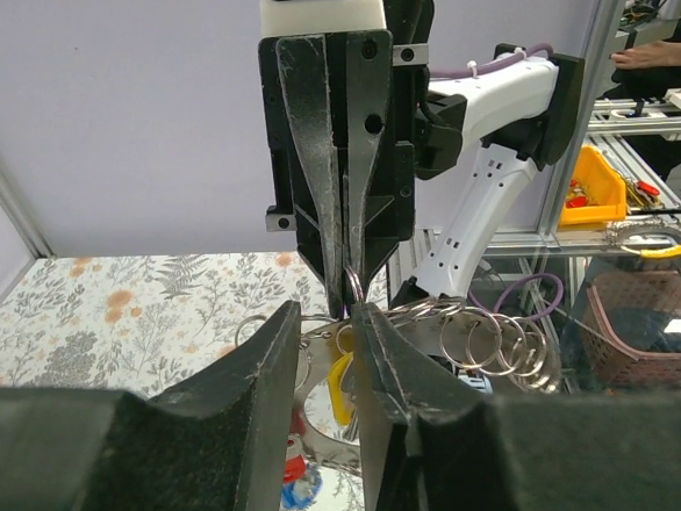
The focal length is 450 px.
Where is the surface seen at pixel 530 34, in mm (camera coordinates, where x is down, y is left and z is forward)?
(-322, -277, 655)

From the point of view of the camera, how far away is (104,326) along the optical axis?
0.75 meters

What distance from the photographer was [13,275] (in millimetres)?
882

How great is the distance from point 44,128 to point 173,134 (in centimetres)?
23.0

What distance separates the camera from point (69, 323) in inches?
29.98

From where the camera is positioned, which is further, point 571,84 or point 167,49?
point 167,49

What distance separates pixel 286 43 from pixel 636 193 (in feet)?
3.16

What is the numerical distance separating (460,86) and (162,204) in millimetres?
663

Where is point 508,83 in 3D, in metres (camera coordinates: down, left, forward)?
(-0.160, -0.156, 0.419)

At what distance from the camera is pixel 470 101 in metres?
0.38

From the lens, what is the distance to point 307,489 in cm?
52.7

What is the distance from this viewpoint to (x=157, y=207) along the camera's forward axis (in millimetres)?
878

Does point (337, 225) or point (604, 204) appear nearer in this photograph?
point (337, 225)

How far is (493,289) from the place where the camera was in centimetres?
75.8

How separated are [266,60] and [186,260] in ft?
2.37

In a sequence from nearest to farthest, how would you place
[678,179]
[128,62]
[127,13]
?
1. [127,13]
2. [128,62]
3. [678,179]

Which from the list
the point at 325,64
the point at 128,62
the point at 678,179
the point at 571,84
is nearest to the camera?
the point at 325,64

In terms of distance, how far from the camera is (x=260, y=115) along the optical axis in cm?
75.2

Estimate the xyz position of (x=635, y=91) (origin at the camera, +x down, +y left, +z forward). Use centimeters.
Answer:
(-45.6, -81.7, 124.8)

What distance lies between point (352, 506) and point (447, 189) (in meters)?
0.56

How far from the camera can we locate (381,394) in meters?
0.08

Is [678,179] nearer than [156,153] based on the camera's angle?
No

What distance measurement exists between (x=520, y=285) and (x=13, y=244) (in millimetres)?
968
